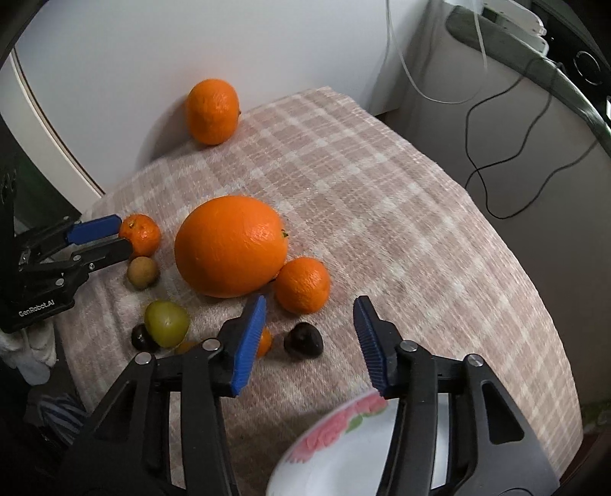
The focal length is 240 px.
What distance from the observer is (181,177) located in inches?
8.25

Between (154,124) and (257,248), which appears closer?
(257,248)

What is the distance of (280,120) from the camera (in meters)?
0.250

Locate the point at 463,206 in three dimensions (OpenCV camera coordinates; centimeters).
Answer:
(16.2, -3.6, 20.2)

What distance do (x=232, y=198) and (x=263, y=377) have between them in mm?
118

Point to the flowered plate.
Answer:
(336, 454)

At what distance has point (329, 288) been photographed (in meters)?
0.149

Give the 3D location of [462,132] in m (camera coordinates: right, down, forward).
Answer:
(0.316, -0.220, 0.363)

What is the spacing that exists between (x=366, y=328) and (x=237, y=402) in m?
0.107

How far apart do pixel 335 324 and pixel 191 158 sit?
0.719 feet

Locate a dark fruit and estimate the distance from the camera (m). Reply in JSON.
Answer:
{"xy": [303, 339], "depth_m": 0.134}

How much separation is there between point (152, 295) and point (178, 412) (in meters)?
0.095

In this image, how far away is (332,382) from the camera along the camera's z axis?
0.137 metres

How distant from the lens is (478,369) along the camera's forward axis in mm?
56

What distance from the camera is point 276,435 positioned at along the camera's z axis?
4.58 inches

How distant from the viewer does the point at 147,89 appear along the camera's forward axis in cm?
16.8

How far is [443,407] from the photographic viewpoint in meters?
0.112

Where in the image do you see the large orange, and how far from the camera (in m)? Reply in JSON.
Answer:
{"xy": [231, 246], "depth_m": 0.123}

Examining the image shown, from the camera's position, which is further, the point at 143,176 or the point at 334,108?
the point at 334,108

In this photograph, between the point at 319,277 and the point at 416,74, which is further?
the point at 416,74
